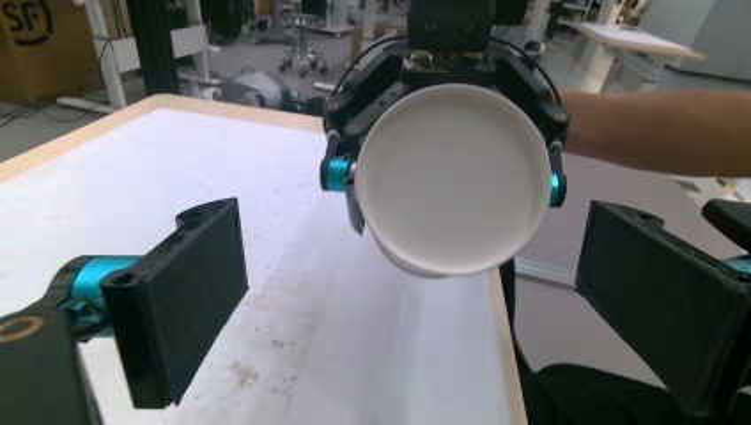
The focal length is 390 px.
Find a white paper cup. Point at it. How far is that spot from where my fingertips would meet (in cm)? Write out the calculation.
Where the fingertips would meet: pixel (410, 233), depth ≈ 11.2 cm
White paper cup: pixel (452, 181), depth ≈ 13.9 cm
Ahead = object depth − fingertip depth = 13.9 − 11.2 = 2.7 cm
Right of the fingertips ≈ 1.8 cm
Down from the fingertips ≈ -1.7 cm
Distance = √(ahead² + right² + down²) = √(2.7² + 1.8² + (-1.7)²) = 3.7 cm
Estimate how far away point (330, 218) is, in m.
0.41
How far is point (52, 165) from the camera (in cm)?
42.9
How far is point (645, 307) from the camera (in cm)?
7.7
